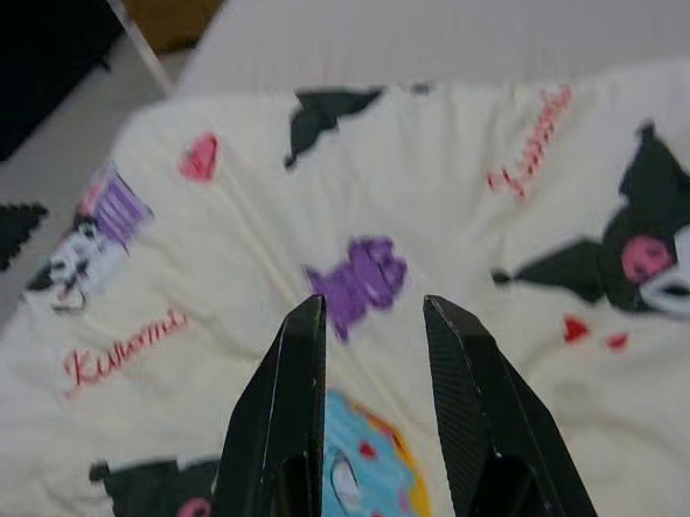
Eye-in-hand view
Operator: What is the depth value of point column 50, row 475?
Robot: Looks like 41.4 centimetres.
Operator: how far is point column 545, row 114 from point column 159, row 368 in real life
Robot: roughly 49.0 centimetres
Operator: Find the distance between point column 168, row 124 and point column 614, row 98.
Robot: Close to 56.2 centimetres.
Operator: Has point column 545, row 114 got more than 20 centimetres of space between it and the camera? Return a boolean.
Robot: true
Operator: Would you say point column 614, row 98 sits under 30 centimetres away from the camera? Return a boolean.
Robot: false
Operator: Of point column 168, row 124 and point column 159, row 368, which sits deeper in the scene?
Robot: Point column 168, row 124 is deeper.
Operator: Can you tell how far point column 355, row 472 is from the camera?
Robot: Somewhere near 36.5 centimetres.
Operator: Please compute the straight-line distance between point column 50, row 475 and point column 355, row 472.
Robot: I get 26.9 centimetres.
